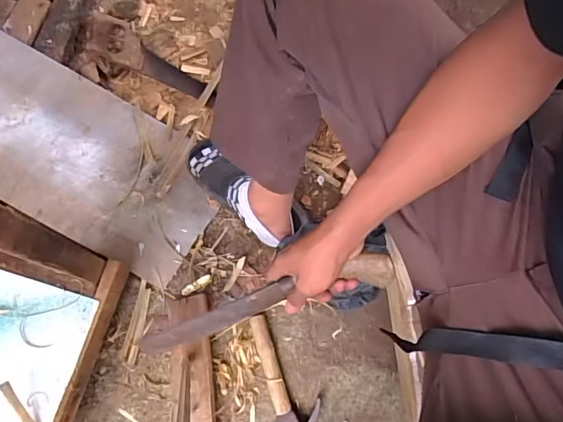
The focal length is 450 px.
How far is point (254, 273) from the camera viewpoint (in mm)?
836

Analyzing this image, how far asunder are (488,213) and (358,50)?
0.207 metres

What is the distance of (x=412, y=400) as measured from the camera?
2.384 ft

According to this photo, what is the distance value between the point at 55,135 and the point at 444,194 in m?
0.705

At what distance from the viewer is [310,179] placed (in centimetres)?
88.7

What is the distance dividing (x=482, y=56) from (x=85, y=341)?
25.69 inches

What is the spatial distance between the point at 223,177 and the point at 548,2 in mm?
567

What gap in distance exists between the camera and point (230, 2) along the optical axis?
3.221 ft

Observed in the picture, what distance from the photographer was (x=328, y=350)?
2.643 feet

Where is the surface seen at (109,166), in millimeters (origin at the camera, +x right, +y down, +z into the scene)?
(-326, -85, 850)

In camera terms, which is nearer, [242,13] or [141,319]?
[242,13]

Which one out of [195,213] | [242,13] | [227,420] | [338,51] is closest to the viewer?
[338,51]

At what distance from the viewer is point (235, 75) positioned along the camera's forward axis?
58.4 centimetres

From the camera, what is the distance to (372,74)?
463 millimetres

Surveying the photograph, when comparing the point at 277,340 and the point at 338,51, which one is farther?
the point at 277,340

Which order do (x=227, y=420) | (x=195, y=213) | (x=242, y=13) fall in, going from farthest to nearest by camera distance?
(x=195, y=213), (x=227, y=420), (x=242, y=13)

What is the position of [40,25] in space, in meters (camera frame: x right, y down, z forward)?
(-0.480, -0.368, 0.893)

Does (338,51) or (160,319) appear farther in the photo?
(160,319)

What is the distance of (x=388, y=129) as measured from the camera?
0.491 m

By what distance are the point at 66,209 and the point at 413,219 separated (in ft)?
2.058

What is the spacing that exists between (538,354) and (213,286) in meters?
0.556

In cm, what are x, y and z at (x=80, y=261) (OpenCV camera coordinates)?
(-28.1, 7.0, 62.3)

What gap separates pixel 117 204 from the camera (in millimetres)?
837
